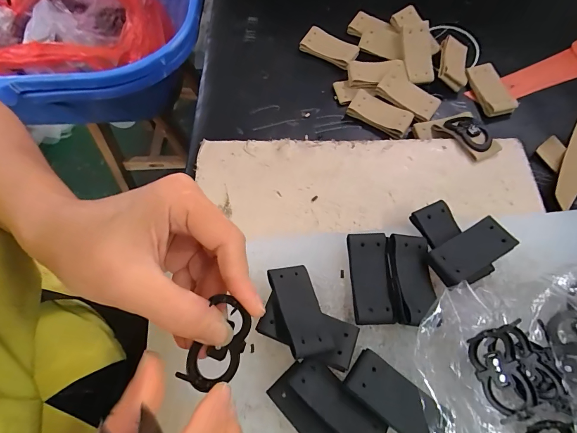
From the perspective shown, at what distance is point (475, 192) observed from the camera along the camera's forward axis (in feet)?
0.924

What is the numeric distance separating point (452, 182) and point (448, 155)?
28mm

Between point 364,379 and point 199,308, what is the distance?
106 mm

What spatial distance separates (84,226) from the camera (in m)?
0.160

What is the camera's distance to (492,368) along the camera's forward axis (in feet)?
0.628

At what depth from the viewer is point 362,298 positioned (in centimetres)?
21.4

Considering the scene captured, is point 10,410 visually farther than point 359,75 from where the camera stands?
No

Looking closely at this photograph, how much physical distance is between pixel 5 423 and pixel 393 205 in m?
0.303

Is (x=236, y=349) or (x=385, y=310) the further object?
(x=385, y=310)

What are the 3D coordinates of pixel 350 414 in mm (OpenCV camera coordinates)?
(36, 114, 187)

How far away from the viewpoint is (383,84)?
33.6cm

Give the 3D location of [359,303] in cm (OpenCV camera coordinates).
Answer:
(4.7, 5.8, 21.4)

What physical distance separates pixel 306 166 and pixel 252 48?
189 mm

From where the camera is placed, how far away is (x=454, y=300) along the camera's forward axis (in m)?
0.205

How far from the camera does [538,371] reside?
0.641 ft

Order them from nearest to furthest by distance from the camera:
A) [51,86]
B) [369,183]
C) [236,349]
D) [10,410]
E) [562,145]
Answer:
[236,349], [10,410], [369,183], [562,145], [51,86]

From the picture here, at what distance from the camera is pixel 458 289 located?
0.202m

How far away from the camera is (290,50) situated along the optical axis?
0.382 m

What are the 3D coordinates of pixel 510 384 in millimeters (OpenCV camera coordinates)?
(129, 97, 188)

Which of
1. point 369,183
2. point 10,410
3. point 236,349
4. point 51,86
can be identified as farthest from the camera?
point 51,86

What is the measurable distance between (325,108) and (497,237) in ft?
0.677

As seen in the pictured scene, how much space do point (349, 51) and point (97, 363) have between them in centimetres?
40.2

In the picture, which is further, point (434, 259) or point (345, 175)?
point (345, 175)
